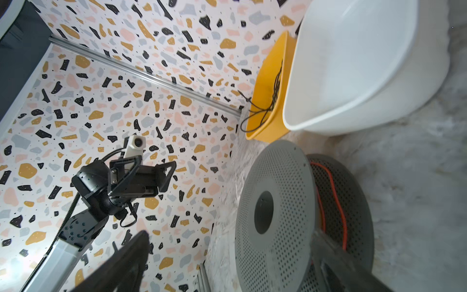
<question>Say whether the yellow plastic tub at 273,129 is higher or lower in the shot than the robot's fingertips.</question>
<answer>higher</answer>
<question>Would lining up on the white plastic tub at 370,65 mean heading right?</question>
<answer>yes</answer>
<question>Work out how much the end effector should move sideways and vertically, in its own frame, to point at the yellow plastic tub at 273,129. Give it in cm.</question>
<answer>right by 9 centimeters / down by 4 centimeters</answer>
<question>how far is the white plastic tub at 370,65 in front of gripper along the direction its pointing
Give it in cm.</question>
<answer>17 centimeters</answer>
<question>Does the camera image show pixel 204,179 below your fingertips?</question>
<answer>no</answer>
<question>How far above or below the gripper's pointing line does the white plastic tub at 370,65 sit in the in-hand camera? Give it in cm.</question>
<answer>up by 8 centimeters</answer>
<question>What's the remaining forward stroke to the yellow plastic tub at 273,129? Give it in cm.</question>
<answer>25 centimeters</answer>
